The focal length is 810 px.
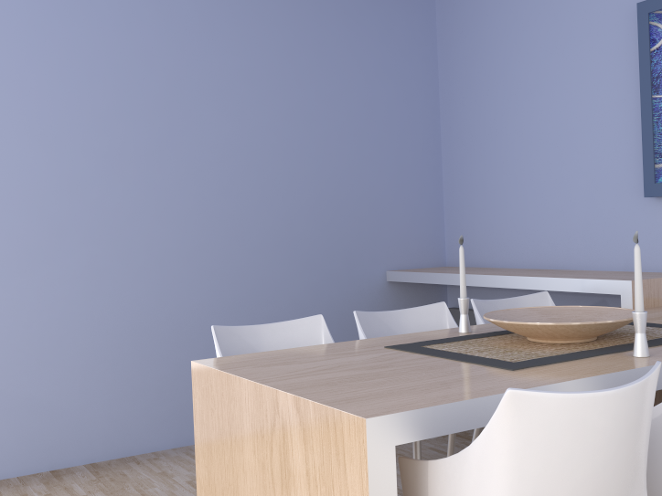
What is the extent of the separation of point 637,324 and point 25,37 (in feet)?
10.2

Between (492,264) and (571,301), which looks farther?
(492,264)

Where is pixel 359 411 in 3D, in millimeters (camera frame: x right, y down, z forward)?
(61, 344, 1710)

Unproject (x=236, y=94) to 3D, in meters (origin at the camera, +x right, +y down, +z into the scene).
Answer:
(-0.52, -0.84, 4.43)

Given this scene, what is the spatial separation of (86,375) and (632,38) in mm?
3112

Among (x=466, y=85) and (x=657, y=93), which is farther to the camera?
(x=466, y=85)

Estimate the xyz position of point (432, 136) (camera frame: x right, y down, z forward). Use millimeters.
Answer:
(638, -705, 5100)

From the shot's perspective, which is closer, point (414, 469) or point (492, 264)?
point (414, 469)

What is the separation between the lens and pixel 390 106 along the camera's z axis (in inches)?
195

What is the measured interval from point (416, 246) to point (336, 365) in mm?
2810

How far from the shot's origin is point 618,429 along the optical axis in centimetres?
159

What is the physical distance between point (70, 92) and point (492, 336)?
246 cm

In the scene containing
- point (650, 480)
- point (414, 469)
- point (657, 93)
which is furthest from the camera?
point (657, 93)

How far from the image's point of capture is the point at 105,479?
3.77 metres

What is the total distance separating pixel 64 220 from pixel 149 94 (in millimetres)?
781

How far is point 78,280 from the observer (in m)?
4.01

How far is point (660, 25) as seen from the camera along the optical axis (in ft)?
11.8

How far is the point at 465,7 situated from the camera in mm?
4864

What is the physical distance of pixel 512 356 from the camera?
90.7 inches

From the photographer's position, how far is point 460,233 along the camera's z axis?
16.4 feet

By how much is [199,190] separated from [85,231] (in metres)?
0.64

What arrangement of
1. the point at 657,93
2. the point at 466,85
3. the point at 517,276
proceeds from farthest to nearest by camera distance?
the point at 466,85, the point at 517,276, the point at 657,93

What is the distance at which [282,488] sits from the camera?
1.99 m
